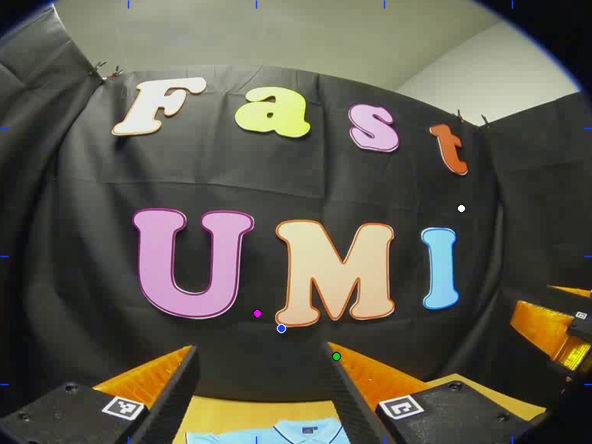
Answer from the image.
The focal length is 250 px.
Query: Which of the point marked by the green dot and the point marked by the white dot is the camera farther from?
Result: point marked by the white dot
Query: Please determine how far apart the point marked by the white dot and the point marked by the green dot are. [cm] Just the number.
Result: 82.4
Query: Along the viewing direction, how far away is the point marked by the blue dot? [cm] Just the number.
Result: 55.7
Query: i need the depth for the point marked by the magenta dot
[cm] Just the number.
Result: 55.3
